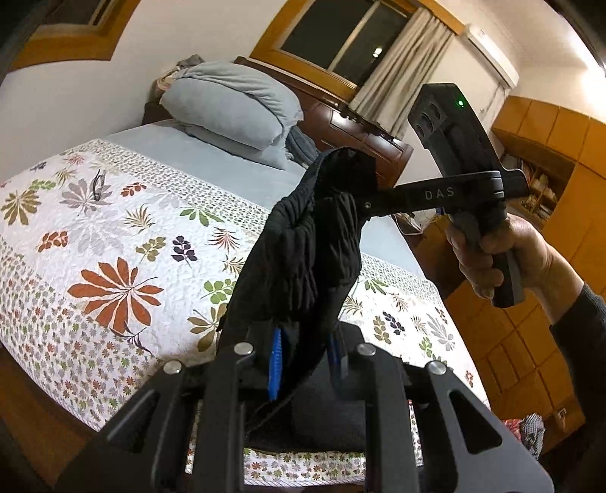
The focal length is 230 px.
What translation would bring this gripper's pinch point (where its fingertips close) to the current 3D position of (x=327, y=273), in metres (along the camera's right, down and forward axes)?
(0.011, -0.024, -0.018)

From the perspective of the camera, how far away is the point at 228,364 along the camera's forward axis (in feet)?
0.23

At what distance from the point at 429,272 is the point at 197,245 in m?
2.48

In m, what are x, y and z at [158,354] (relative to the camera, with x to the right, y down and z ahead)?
(-0.227, 0.162, 0.282)

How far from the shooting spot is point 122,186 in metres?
0.51

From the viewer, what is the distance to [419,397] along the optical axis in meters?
0.06

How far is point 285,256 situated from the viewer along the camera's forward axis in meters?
0.11

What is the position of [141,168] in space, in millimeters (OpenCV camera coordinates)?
(-568, -282, 627)

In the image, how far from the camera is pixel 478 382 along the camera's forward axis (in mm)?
578

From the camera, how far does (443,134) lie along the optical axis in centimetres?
15.5

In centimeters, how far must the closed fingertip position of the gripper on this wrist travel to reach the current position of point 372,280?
73.5

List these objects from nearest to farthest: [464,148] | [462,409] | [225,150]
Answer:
[462,409] → [464,148] → [225,150]

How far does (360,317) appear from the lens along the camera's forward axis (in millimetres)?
614

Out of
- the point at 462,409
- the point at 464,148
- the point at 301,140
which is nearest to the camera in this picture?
the point at 462,409

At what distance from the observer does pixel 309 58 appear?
1.64 m

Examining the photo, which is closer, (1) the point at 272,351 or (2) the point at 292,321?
(1) the point at 272,351

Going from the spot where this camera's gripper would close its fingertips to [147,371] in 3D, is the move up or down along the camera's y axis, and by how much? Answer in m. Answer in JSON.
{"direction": "down", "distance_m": 0.144}

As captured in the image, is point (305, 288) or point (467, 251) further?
point (467, 251)

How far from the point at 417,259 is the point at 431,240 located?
0.27 m

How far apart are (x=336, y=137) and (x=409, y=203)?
6.499 ft

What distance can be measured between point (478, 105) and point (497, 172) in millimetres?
2799

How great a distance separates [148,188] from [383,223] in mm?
1396

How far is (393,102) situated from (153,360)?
221.8 centimetres

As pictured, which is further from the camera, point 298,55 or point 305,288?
point 298,55

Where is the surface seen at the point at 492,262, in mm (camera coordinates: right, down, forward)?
(169, 11, 159)

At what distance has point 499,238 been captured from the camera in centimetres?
14.5

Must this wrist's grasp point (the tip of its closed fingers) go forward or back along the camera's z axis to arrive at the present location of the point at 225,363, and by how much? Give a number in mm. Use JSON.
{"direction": "back", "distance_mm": 59}
